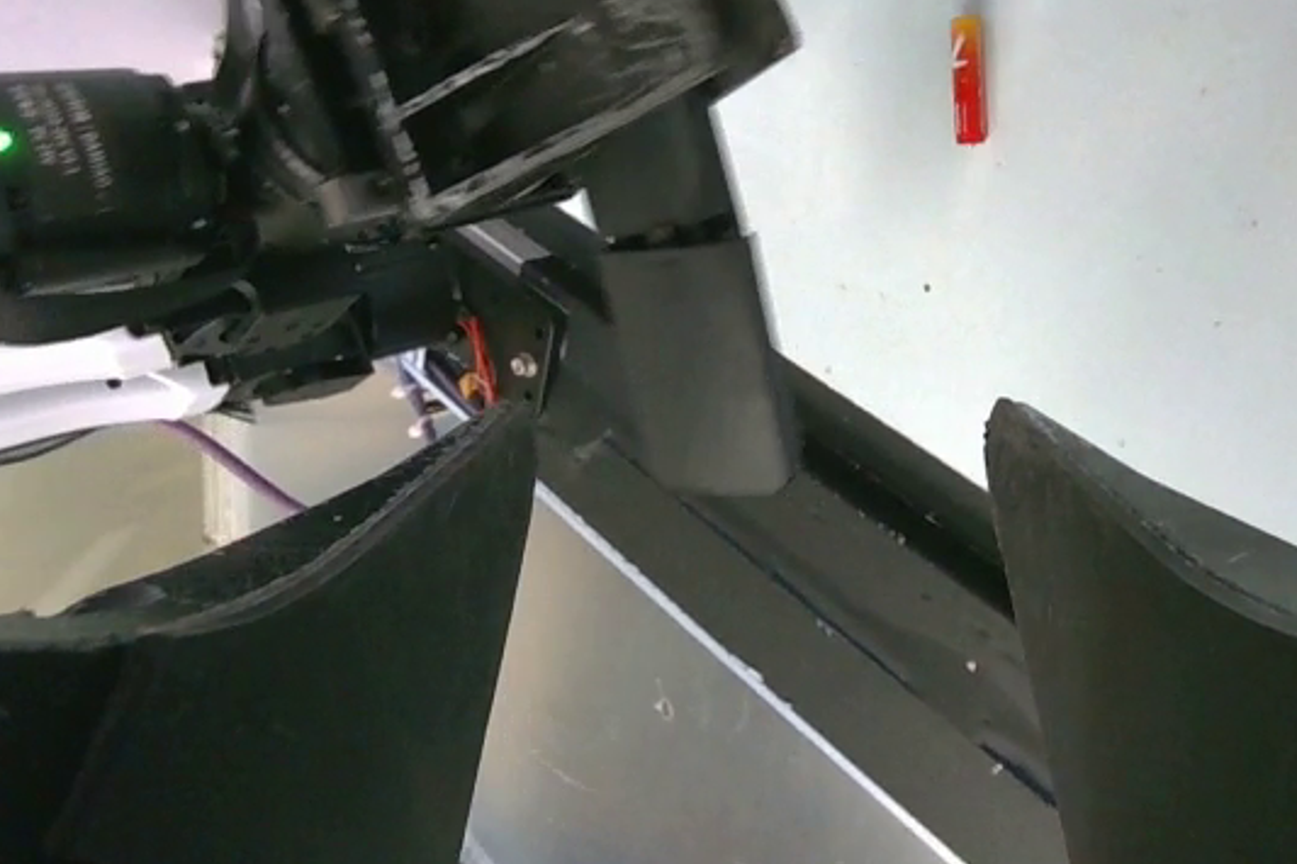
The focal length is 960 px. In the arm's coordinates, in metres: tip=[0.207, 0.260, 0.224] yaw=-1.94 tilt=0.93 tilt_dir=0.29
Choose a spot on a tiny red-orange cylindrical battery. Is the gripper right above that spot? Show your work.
Tiny red-orange cylindrical battery: at (967, 79)
Where the gripper would land: (1170, 261)
Gap right in the image ≈ -0.067 m
Gap up in the image ≈ 0.058 m
Image right, in the arm's axes = (cos(yaw), sin(yaw)) = (cos(-1.94), sin(-1.94)) = (-0.361, -0.933)
Image up, in the arm's axes = (-sin(yaw), cos(yaw)) = (0.933, -0.361)
Move = gap right × image right + gap up × image up = -0.067 × (-0.361, -0.933) + 0.058 × (0.933, -0.361) = (0.078, 0.042) m
Goal = tip + move = (0.207, 0.260) + (0.078, 0.042) = (0.285, 0.302) m
Distance to move = √(0.078² + 0.042²) = 0.089 m
Lined up (within 0.02 m)? 0.089 ≥ 0.02, so no
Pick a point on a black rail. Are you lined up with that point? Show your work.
Black rail: at (904, 522)
Where the gripper would land: (1170, 261)
Gap right in the image ≈ -0.101 m
Gap up in the image ≈ -0.121 m
Image right, in the arm's axes = (cos(yaw), sin(yaw)) = (cos(-1.94), sin(-1.94)) = (-0.361, -0.933)
Image up, in the arm's axes = (-sin(yaw), cos(yaw)) = (0.933, -0.361)
Move = gap right × image right + gap up × image up = -0.101 × (-0.361, -0.933) + (-0.121) × (0.933, -0.361) = (-0.076, 0.138) m
Goal = tip + move = (0.207, 0.260) + (-0.076, 0.138) = (0.131, 0.398) m
Distance to move = √((-0.076)² + 0.138²) = 0.158 m
Lined up (within 0.02 m)? 0.158 ≥ 0.02, so no
